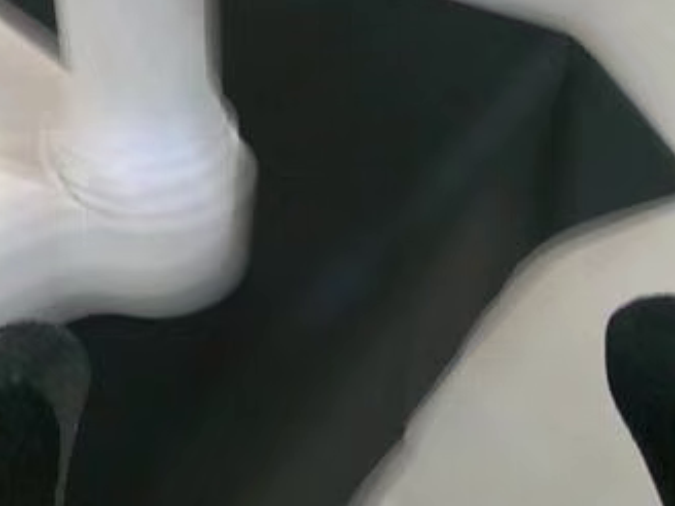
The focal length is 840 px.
true distance pixel 103,219 to pixel 531,165	8.9 inches
pixel 103,219 distance from viewpoint	9.5 inches
farther item, pixel 138,235 vs pixel 439,214	pixel 439,214
